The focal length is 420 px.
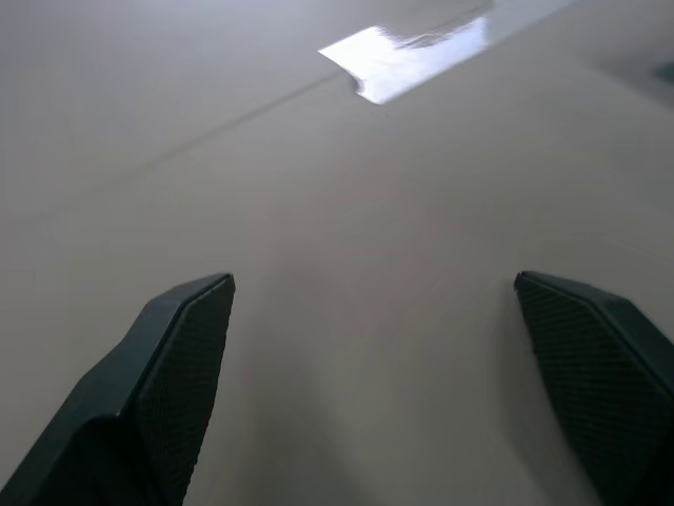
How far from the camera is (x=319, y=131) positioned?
150mm

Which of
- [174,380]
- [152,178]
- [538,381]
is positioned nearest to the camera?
[174,380]

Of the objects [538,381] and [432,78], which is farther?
[432,78]

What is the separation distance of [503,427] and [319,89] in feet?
0.446

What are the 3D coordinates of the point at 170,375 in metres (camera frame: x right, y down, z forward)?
(-0.025, 0.018, 0.063)

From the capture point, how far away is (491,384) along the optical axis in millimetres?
91

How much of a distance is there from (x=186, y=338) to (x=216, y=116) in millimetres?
130

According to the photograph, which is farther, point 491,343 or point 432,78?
point 432,78

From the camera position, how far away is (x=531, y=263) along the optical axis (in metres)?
0.105

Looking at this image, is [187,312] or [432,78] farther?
[432,78]

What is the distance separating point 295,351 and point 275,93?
0.371 feet

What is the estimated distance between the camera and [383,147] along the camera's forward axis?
13.9 centimetres

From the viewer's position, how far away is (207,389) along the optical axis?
77 millimetres

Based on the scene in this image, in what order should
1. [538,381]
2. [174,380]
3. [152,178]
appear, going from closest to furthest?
[174,380]
[538,381]
[152,178]

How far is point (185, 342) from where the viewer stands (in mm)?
68

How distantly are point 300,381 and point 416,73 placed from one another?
0.128 meters

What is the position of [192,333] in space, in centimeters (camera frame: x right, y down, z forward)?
(-2.5, 1.4, 7.1)

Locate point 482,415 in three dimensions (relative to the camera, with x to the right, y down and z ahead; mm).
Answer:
(31, 34, 87)

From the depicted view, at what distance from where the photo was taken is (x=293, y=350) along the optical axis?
0.096m

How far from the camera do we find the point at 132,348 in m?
0.064

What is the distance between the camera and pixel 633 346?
2.48 inches

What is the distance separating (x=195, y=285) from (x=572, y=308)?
74mm

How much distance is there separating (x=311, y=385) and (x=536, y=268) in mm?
63
